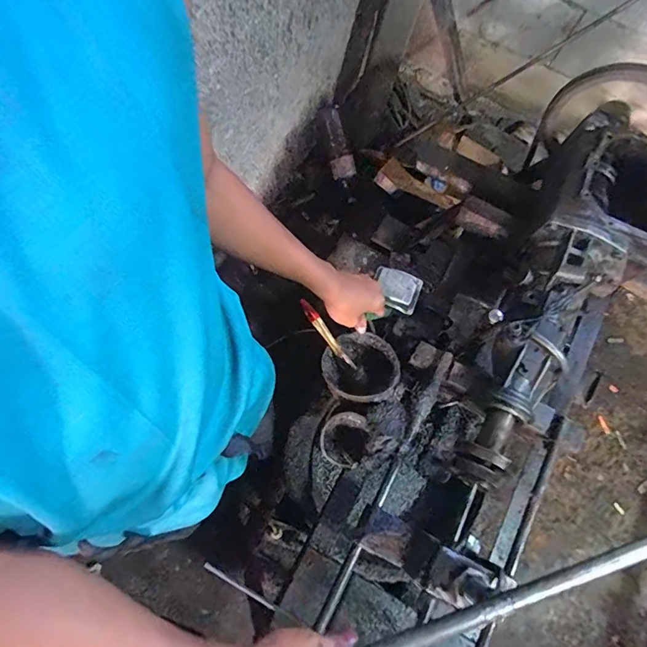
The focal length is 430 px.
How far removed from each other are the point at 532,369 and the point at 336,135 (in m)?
1.22

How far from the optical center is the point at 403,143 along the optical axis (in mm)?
1549

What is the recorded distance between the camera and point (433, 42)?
165.3 centimetres

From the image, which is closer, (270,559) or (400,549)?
(400,549)

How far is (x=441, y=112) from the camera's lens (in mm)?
1802

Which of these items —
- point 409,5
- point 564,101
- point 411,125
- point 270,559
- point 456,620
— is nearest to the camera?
point 456,620

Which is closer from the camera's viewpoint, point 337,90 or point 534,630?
point 534,630

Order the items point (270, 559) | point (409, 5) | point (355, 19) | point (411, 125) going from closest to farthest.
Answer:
1. point (270, 559)
2. point (409, 5)
3. point (355, 19)
4. point (411, 125)

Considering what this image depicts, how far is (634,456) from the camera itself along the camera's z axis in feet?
4.48

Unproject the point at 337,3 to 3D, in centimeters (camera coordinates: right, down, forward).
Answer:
(4.0, -92.2, 124.6)

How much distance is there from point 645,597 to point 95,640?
153.4cm

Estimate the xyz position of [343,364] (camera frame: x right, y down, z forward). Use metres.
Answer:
(0.034, 0.070, 0.741)

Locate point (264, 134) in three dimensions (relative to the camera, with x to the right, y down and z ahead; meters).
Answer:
(-0.171, -0.550, 1.258)

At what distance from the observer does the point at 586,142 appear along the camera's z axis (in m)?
0.75

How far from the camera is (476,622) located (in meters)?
0.42

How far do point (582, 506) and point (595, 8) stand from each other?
59.29 inches

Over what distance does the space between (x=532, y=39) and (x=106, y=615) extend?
6.029ft

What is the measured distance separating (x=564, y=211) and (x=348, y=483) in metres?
0.56

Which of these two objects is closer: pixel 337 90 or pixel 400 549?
pixel 400 549

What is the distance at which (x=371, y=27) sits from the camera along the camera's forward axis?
58.91 inches

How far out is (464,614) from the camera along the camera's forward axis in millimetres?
422

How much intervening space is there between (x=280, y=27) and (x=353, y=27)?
578 mm

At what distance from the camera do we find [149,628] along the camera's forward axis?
348 mm
